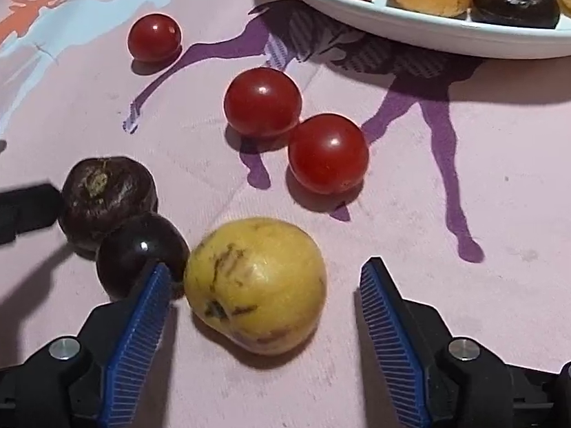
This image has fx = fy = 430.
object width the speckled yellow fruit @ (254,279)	0.039 meters
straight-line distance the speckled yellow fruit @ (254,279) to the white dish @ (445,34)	0.124 meters
